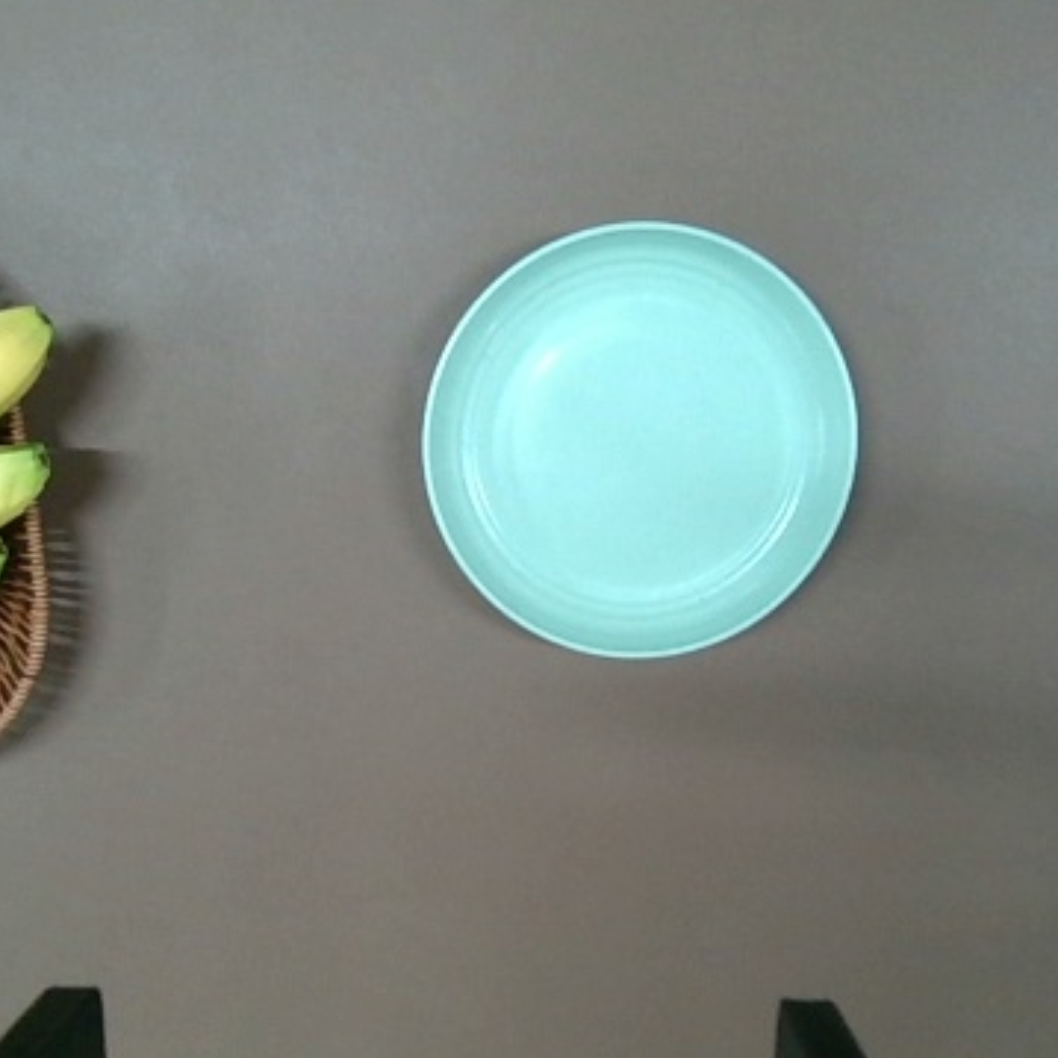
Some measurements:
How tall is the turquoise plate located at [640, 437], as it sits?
about 1.8cm
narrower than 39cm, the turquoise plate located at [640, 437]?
yes
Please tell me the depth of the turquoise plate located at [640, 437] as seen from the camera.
about 54.7cm
